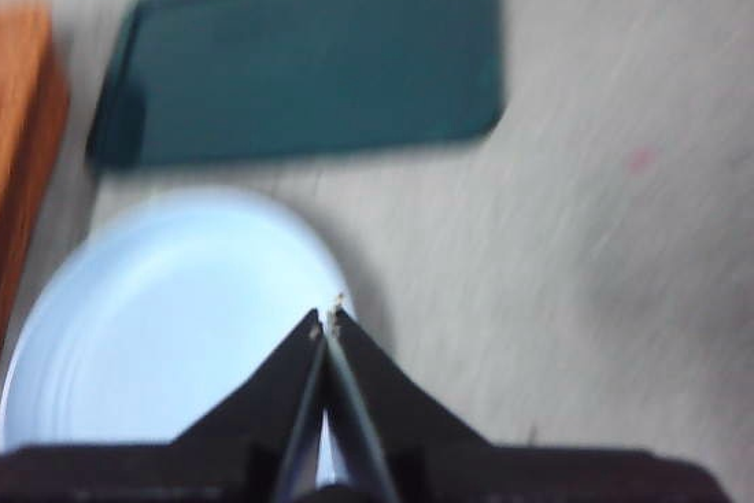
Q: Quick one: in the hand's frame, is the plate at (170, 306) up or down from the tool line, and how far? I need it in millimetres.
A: 105 millimetres down.
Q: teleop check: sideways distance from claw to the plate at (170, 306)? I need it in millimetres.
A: 87 millimetres left.
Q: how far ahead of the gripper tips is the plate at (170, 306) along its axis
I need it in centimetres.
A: 19.6 centimetres.
